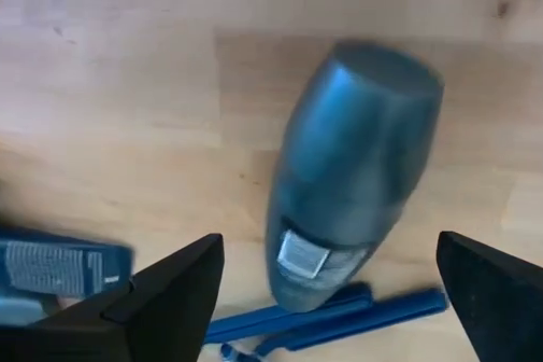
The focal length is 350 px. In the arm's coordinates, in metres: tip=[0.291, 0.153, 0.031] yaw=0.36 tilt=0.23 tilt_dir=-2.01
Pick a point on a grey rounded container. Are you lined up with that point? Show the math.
Grey rounded container: pixel (347, 167)
Where the gripper would land: (341, 239)
Offset right in the image ~ 0.001 m
Offset up in the image ~ 0.028 m
Image right, in the arm's axes = (cos(yaw), sin(yaw)) = (cos(0.36), sin(0.36)) = (0.936, 0.352)
Image up, in the arm's axes = (-sin(yaw), cos(yaw)) = (-0.352, 0.936)
Move = offset right * image right + offset up * image up = 0.001 * (0.936, 0.352) + 0.028 * (-0.352, 0.936) = (-0.009, 0.027) m
New position = tip + move = (0.291, 0.153) + (-0.009, 0.027) = (0.282, 0.180) m
Distance to move = sqrt((-0.009)**2 + 0.027**2) = 0.028 m
Lined up (within 0.02 m)? 0.028 >= 0.02, so no
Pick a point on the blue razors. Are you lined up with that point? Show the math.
Blue razors: pixel (318, 321)
Where the gripper would land: (341, 239)
Offset right in the image ~ -0.010 m
Offset up in the image ~ -0.071 m
Image right, in the arm's axes = (cos(yaw), sin(yaw)) = (cos(0.36), sin(0.36)) = (0.936, 0.352)
Image up, in the arm's axes = (-sin(yaw), cos(yaw)) = (-0.352, 0.936)
Move = offset right * image right + offset up * image up = -0.010 * (0.936, 0.352) + (-0.071) * (-0.352, 0.936) = (0.016, -0.070) m
New position = tip + move = (0.291, 0.153) + (0.016, -0.070) = (0.307, 0.083) m
Distance to move = sqrt(0.016**2 + (-0.070)**2) = 0.072 m
Lined up (within 0.02 m)? 0.072 >= 0.02, so no
